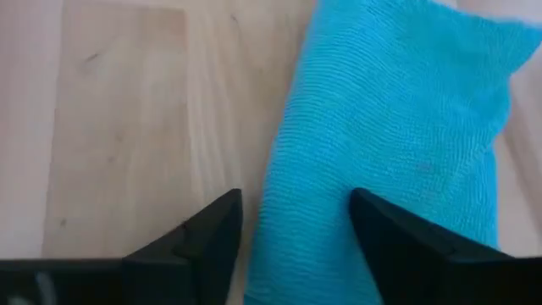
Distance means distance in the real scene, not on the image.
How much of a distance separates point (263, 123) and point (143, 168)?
5.0 cm

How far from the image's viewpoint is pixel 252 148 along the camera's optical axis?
0.366 ft

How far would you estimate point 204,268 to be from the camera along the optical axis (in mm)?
67

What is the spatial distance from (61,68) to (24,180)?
0.041 metres

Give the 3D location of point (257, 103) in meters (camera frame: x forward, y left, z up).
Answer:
(0.117, 0.007, 0.022)

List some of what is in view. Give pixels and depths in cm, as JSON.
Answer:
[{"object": "blue cloth", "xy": [398, 127], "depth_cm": 12.5}]

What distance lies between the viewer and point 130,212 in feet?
0.303

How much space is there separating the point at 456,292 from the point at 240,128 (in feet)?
0.281

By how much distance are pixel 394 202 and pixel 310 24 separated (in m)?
0.092

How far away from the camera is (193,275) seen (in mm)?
61

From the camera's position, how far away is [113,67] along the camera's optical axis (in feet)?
0.339

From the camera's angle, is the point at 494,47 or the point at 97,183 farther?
the point at 494,47

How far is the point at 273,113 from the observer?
11.9cm

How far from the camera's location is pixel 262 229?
98 mm

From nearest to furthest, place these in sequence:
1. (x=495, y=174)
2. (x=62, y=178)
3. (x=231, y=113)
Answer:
(x=62, y=178) < (x=231, y=113) < (x=495, y=174)

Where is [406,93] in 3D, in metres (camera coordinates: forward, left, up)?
(0.131, -0.064, 0.029)

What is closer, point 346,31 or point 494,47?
point 346,31

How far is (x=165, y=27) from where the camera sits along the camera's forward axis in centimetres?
11.4
